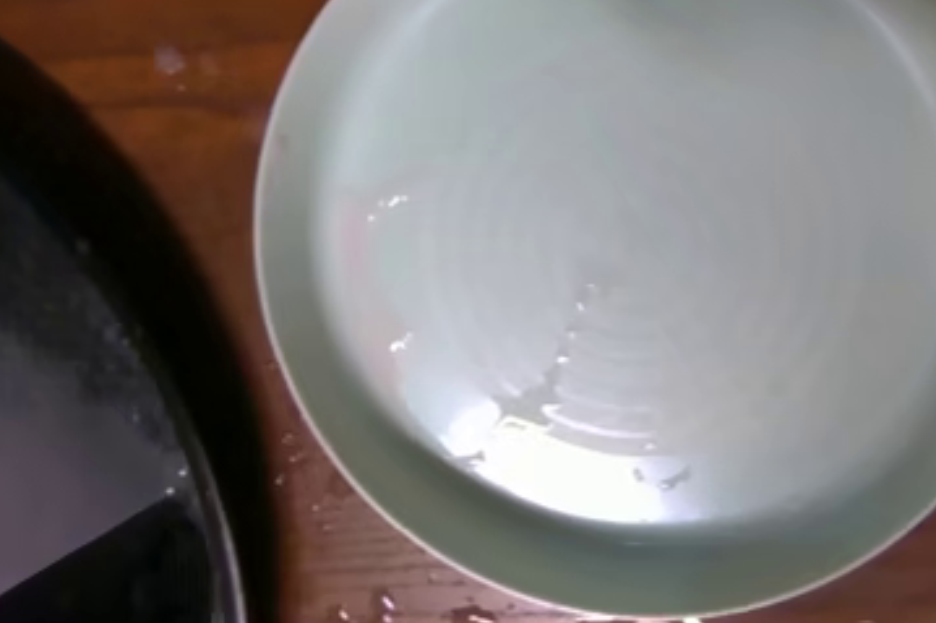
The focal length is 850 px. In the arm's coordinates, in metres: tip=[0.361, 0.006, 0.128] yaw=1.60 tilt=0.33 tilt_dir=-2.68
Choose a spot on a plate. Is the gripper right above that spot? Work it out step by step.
Plate: at (653, 243)
Where the gripper would land: (646, 310)
Offset right in the picture ≈ 0.002 m
Offset up in the picture ≈ 0.019 m
Picture right, in the arm's axes = (cos(yaw), sin(yaw)) = (cos(1.60), sin(1.60)) = (-0.029, 1.000)
Picture up, in the arm's axes = (-sin(yaw), cos(yaw)) = (-1.000, -0.029)
Move = offset right * picture right + offset up * picture up = 0.002 * (-0.029, 1.000) + 0.019 * (-1.000, -0.029) = (-0.019, 0.001) m
New position = tip + move = (0.361, 0.006) + (-0.019, 0.001) = (0.342, 0.007) m
Length of the move = sqrt((-0.019)^2 + 0.001^2) = 0.019 m
Lined up (within 0.02 m)? 0.019 < 0.02, so yes
